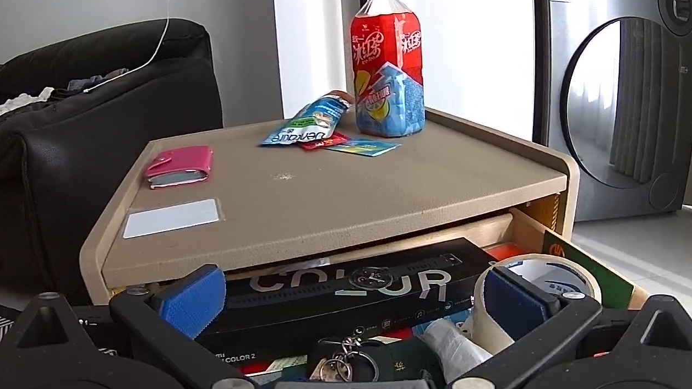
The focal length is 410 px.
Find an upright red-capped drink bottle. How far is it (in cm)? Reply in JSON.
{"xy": [388, 65], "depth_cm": 49.3}
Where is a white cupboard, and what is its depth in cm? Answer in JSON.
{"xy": [448, 21], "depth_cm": 100.3}
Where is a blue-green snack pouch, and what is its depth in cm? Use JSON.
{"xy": [305, 125], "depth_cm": 54.8}
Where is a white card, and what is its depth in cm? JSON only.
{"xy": [173, 217], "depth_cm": 32.6}
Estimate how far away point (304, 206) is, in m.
0.34
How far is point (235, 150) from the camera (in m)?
0.52
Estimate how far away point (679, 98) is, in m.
0.95
